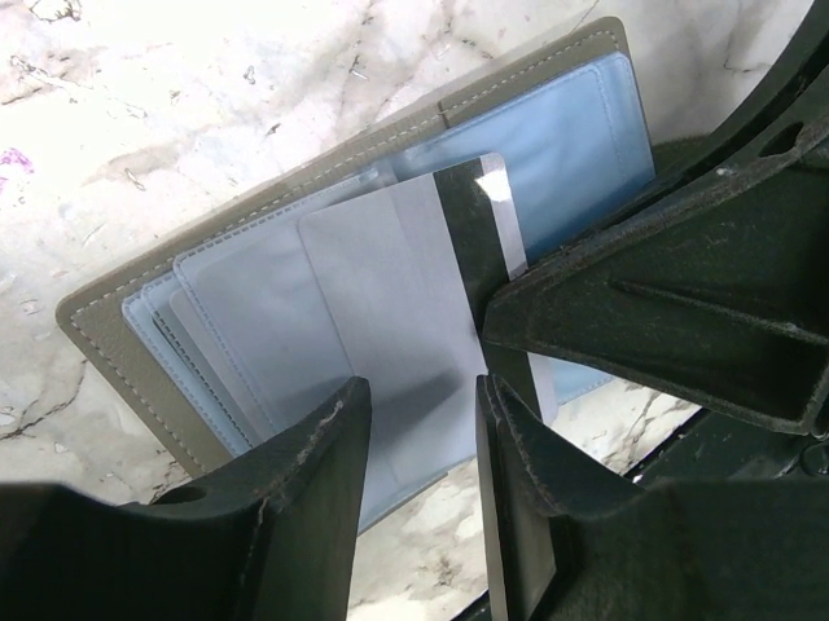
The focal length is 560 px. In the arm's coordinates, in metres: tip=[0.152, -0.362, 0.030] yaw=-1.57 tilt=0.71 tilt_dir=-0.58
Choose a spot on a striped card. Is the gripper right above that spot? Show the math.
Striped card: at (391, 298)
Going straight down, the gripper lands at: (413, 376)
Offset right in the picture ≈ -0.006 m
Offset up in the picture ≈ 0.023 m
Picture right, in the arm's axes = (cos(yaw), sin(yaw)) = (cos(-1.57), sin(-1.57)) = (0.001, -1.000)
Picture up, in the arm's axes = (-sin(yaw), cos(yaw)) = (1.000, 0.001)
Move = offset right * picture right + offset up * picture up = -0.006 * (0.001, -1.000) + 0.023 * (1.000, 0.001) = (0.023, 0.006) m
Target = tip + move = (0.152, -0.362) + (0.023, 0.006) = (0.175, -0.356) m
Length of the move = sqrt(0.023^2 + 0.006^2) = 0.024 m
Lined up (within 0.02 m)? 0.024 >= 0.02, so no
